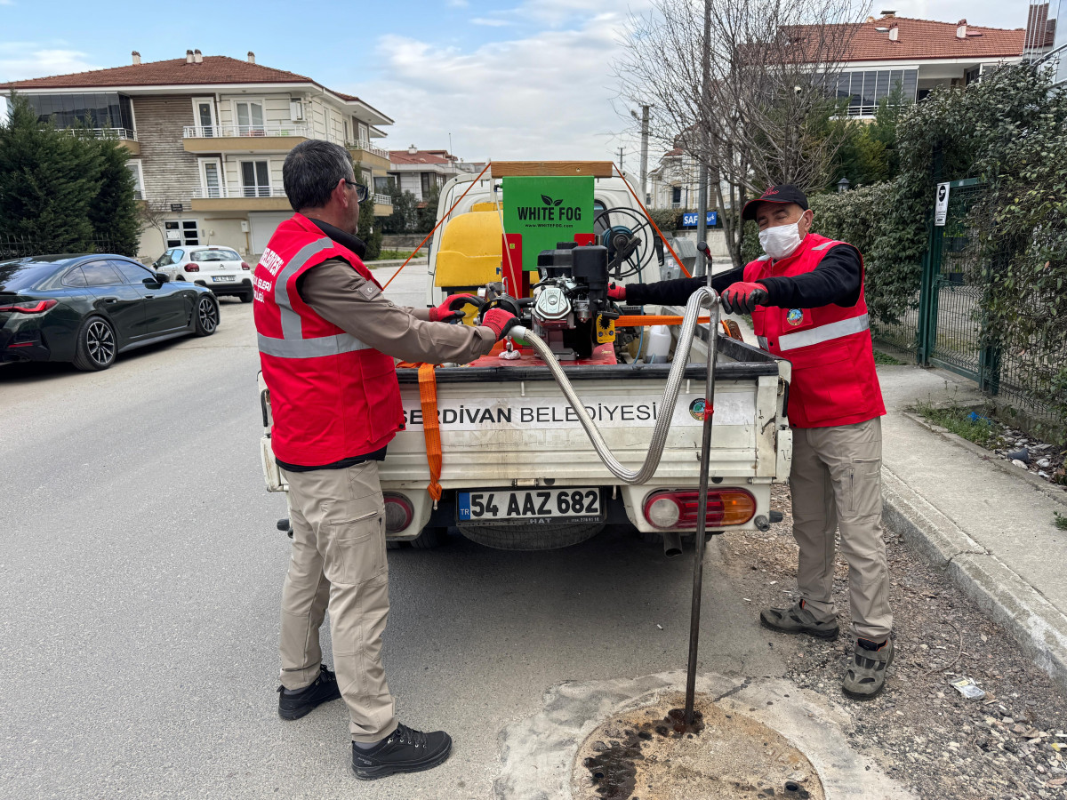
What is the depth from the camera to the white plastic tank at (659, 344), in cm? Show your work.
Edges: (662, 324), (655, 363)
Real size across the view ≈ 24.6 cm
Size in the image = √((662 − 655)² + (363 − 324)²) = 40 px
Focal length ≈ 800 px
Distance = focal length × real size / size in the image = 800 × 24.6 / 40 = 492.0 cm
